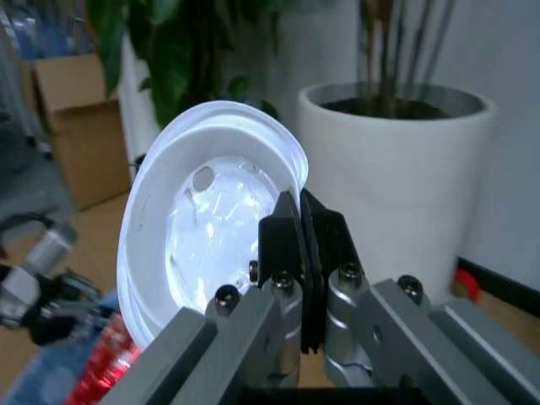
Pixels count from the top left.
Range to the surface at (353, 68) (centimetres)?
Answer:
approximately 105.6 cm
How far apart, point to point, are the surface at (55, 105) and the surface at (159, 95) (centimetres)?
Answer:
approximately 70.4 cm
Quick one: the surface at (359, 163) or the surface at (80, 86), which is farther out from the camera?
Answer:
the surface at (80, 86)
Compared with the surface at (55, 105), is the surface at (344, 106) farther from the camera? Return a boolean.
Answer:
false
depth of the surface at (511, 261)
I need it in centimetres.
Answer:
approximately 84.7 cm
